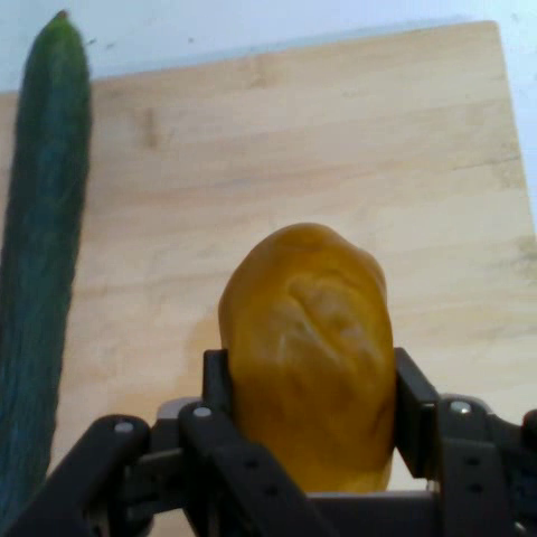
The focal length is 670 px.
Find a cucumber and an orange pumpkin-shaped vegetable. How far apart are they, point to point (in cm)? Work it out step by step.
Cucumber: pixel (53, 120), depth: about 34.2 cm
Orange pumpkin-shaped vegetable: pixel (307, 335), depth: about 15.8 cm
Difference across the image: about 13.0 cm
Depth difference = 34.2 - 15.8 = 18.4 cm
Distance = sqrt(difference across the image^2 + depth difference^2) = sqrt(13.0^2 + 18.4^2) = 22.5 cm
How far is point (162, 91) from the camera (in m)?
0.380
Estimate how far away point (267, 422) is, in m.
0.161
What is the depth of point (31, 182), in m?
0.340
